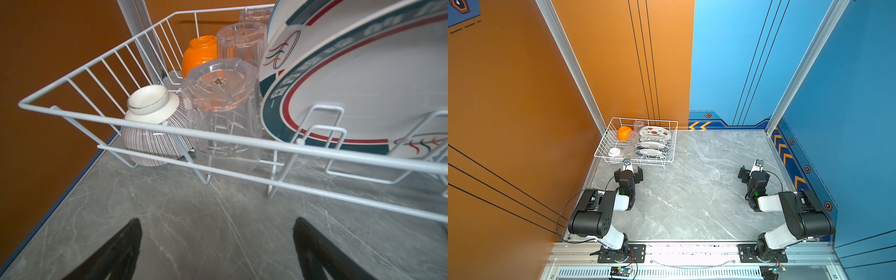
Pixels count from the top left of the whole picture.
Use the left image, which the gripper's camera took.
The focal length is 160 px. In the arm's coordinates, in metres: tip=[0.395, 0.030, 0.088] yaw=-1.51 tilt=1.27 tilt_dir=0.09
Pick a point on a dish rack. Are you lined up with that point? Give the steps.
Dish rack: at (73, 113)
Spot straight below the gripper: (226, 256)
Error right in the image ≈ -0.108 m
Error up in the image ≈ 0.070 m
Image right, in the arm's axes = (cos(yaw), sin(yaw)) = (cos(-1.51), sin(-1.51)) = (0.061, -0.998)
Image up, in the arm's axes = (-sin(yaw), cos(yaw)) = (0.998, 0.061)
Move = error right × image right + error up × image up = -0.108 × (0.061, -0.998) + 0.070 × (0.998, 0.061) = (0.063, 0.112) m
Goal = tip + move = (0.395, 0.030) + (0.063, 0.112) = (0.458, 0.142) m
Distance to move = √(0.063² + 0.112²) = 0.129 m
Lined up (within 0.02 m)? 0.129 ≥ 0.02, so no
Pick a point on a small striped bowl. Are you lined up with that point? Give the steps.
Small striped bowl: at (150, 140)
Spot straight below the gripper: (226, 256)
Error right in the image ≈ -0.077 m
Error up in the image ≈ 0.093 m
Image right, in the arm's axes = (cos(yaw), sin(yaw)) = (cos(-1.51), sin(-1.51)) = (0.061, -0.998)
Image up, in the arm's axes = (-sin(yaw), cos(yaw)) = (0.998, 0.061)
Move = error right × image right + error up × image up = -0.077 × (0.061, -0.998) + 0.093 × (0.998, 0.061) = (0.088, 0.083) m
Goal = tip + move = (0.395, 0.030) + (0.088, 0.083) = (0.483, 0.113) m
Distance to move = √(0.088² + 0.083²) = 0.121 m
Lined up (within 0.02 m)? 0.121 ≥ 0.02, so no
